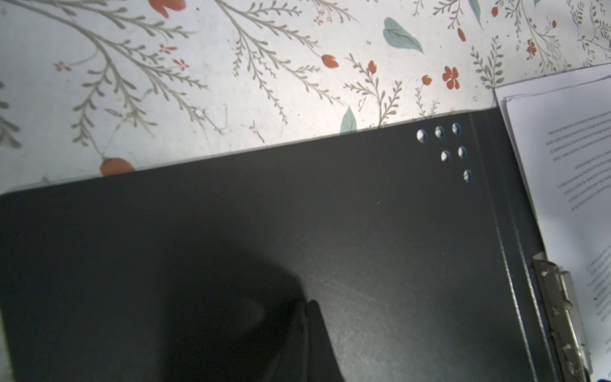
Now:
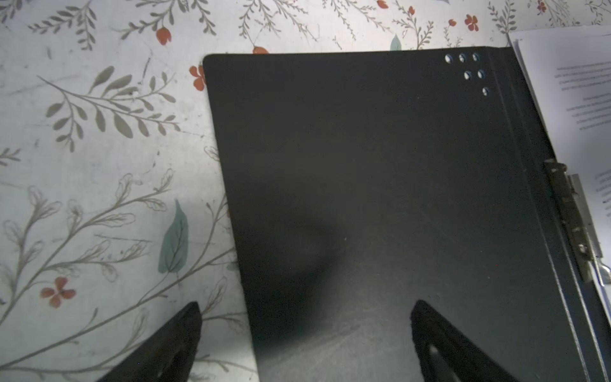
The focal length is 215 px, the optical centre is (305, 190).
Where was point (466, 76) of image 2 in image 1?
[443, 157]
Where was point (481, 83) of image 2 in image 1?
[462, 165]
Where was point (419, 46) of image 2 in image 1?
[382, 120]
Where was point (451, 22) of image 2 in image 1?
[425, 79]
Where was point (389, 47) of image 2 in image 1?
[338, 127]
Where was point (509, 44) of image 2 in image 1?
[495, 103]
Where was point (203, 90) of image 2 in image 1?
out of view
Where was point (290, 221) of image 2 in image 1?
out of view
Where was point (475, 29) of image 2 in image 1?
[456, 86]
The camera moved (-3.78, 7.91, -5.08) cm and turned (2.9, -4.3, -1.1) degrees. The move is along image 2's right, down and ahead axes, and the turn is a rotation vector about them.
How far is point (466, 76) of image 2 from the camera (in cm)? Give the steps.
Same point in image 1: (443, 157)
Lens distortion: small, but non-square pixels can throw off triangulation
Depth by eye: about 18.3 cm
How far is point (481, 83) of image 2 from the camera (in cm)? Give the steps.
Same point in image 1: (462, 165)
Lens distortion: small, but non-square pixels can throw off triangulation
Depth by eye: about 18.3 cm
